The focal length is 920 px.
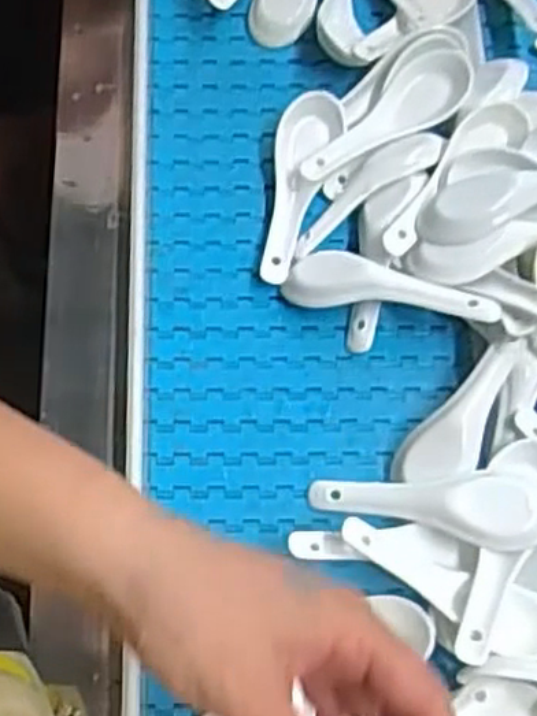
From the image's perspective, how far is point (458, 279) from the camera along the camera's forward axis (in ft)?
1.731

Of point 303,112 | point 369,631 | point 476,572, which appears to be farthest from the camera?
point 303,112

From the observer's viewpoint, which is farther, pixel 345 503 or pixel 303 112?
pixel 303 112

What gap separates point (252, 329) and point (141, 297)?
0.069 meters

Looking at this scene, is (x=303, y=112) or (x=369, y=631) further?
(x=303, y=112)

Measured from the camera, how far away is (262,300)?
55.5cm

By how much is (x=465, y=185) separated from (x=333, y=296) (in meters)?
0.097

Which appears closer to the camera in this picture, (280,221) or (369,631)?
(369,631)

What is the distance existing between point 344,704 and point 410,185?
339mm

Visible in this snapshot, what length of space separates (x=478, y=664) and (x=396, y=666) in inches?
7.00

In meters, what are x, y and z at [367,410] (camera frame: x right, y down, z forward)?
(0.056, 0.031, 0.533)

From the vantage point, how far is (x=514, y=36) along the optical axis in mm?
651

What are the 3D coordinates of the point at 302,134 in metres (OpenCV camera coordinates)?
(0.020, -0.137, 0.588)

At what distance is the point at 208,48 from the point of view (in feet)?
2.069

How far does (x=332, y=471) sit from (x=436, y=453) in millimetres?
58

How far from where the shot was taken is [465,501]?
481 millimetres

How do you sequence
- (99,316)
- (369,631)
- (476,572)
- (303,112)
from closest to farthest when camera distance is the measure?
(369,631) → (476,572) → (99,316) → (303,112)

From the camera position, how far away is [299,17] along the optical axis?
0.637 m

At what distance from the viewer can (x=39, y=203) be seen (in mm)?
1181

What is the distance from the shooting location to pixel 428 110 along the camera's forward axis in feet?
1.964

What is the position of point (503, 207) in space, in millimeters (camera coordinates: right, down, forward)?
(128, -82, 530)

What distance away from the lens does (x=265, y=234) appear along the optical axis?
574 mm

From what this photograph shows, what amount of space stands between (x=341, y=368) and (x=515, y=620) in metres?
0.168
